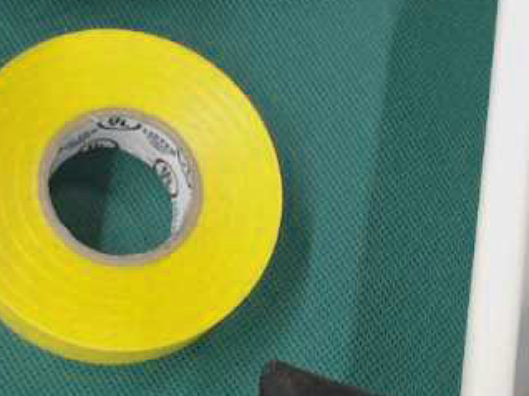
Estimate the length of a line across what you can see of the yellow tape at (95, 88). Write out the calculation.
Actual span ~ 7.4 cm
Edge pixels: (116, 30), (116, 362)
Span in pixels = 362 - 30 = 332 px
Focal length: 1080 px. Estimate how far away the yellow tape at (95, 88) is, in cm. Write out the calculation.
Depth = focal length * actual span / span in pixels = 1080 * 7.4 / 332 = 24.1 cm
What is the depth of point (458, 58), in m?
0.28
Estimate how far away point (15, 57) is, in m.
0.24
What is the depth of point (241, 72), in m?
0.27
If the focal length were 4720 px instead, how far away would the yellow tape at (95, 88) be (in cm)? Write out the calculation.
Depth = focal length * actual span / span in pixels = 4720 * 7.4 / 332 = 105.2 cm
